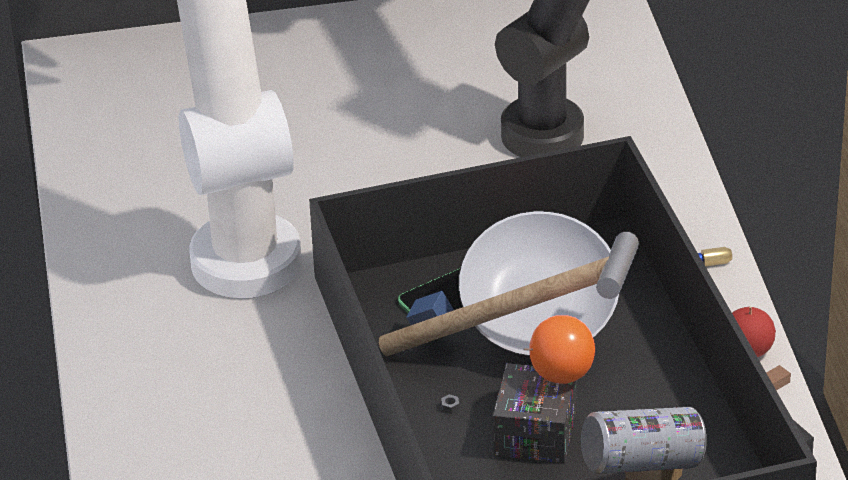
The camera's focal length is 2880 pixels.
1. Can you tell how far the plug at (716,256) is from the camera, in feet? Digits only.
11.3
2. Determine the distance from the spot at (511,470) to the spot at (787,421). In feet, please. Digits only.
1.1
3. How much distance separates the camera from the spot at (586,156), in feet? Digits only.
11.4
4. How far does the nut at (450,404) lie from the point of view of this shot, in feet? Digits only.
10.7
5. How far does the camera sit from the can at (643,440), in feet? Digits only.
10.1
6. What's the distance to the bowl at (530,261) from the camera position, in feet? Digits only.
11.1
7. depth of the spot at (542,86)
In feet, please. Digits only.
11.8
